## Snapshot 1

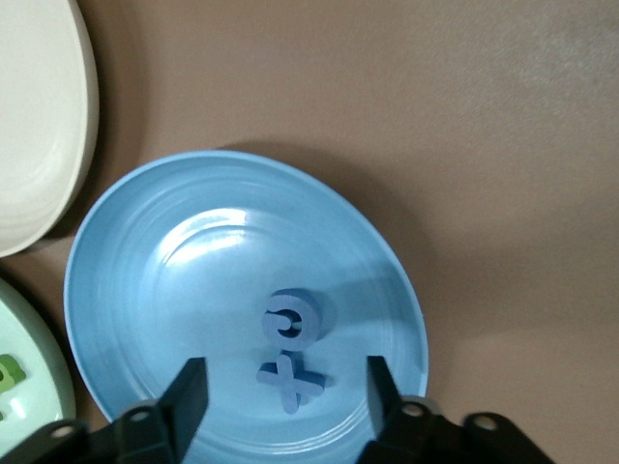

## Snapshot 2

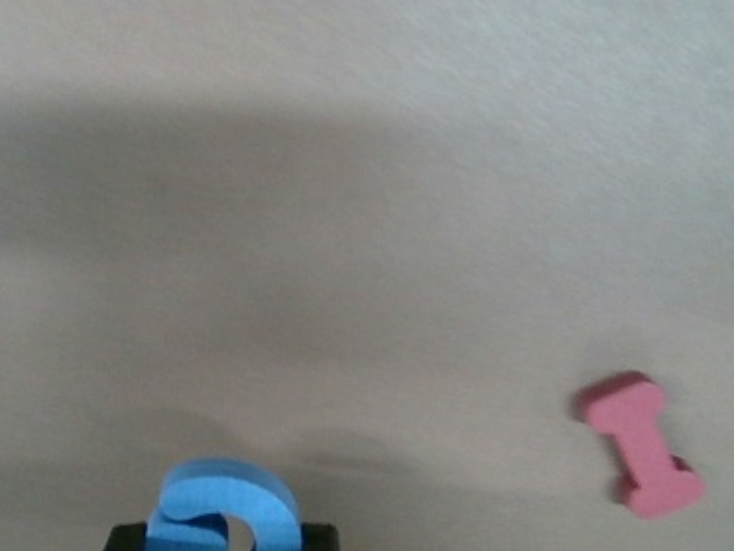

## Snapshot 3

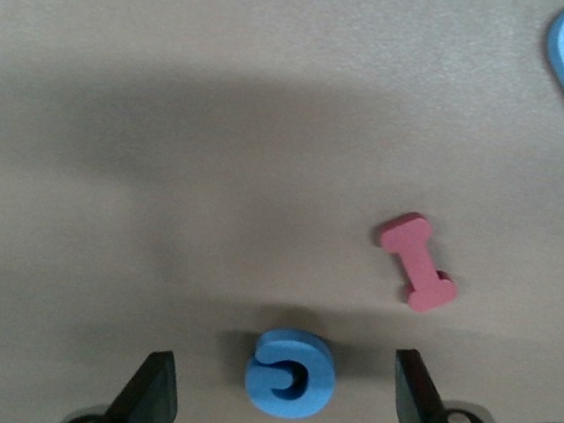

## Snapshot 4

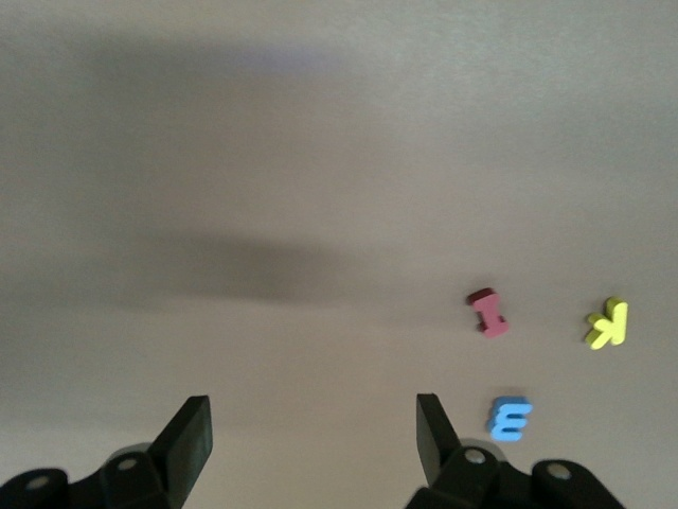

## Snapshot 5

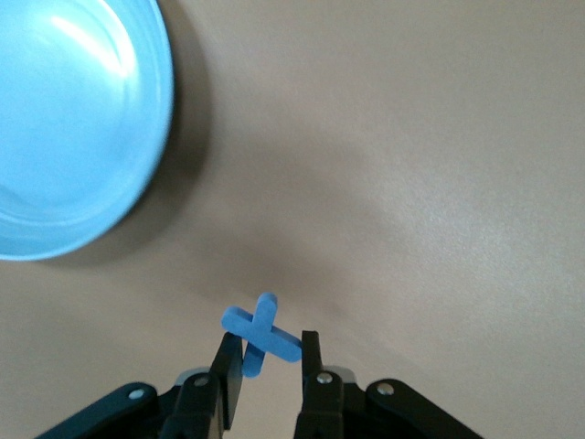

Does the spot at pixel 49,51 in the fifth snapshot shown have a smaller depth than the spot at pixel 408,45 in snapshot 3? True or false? False.
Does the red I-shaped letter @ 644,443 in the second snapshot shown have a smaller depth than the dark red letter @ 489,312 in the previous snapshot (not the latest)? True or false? True.
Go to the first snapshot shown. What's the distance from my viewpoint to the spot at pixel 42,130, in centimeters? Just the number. 21.7
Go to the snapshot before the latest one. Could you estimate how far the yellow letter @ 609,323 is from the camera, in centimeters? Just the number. 26.5
